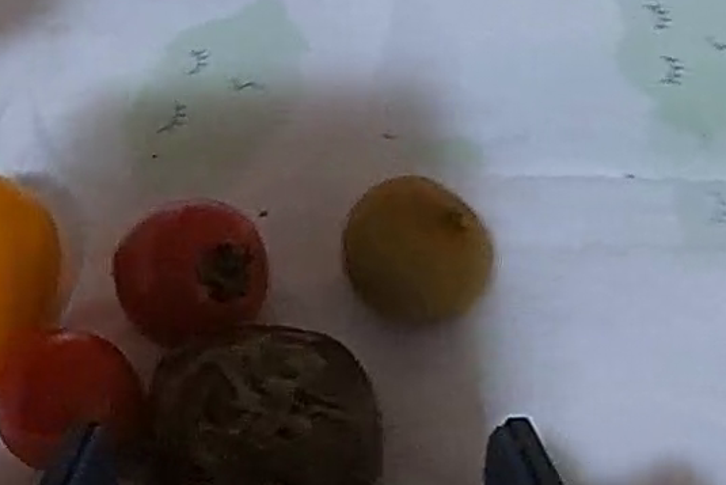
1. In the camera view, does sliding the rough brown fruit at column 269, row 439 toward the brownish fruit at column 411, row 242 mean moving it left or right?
right
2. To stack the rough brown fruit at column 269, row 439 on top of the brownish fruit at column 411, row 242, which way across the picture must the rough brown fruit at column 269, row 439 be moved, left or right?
right
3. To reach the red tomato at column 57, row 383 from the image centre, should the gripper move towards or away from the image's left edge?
towards
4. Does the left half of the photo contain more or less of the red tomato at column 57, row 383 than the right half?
more
